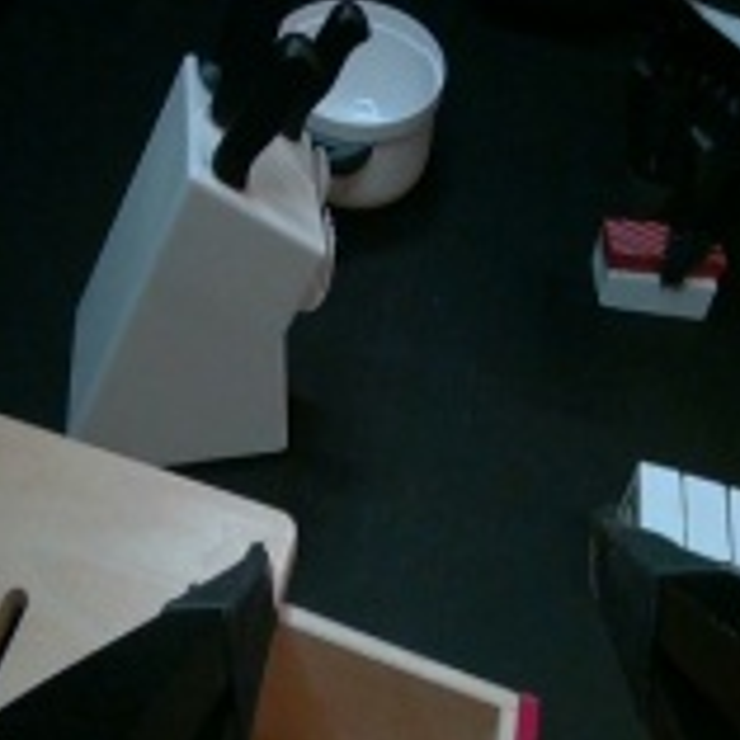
What's the z-distance of the point at (534,506) from the camera, in mm?
372

Need to know the nearer one: the point at (209,600) or the point at (153,553).
point at (209,600)

what is distance of the point at (346,181) to the camera
Answer in mm.
459

Estimate how far from the lens the point at (299,68) is. Answer in mm.
272

What's the depth to the point at (228,699), in mm?
120

How far from the camera would you say the point at (553,407) is, in mm?
408

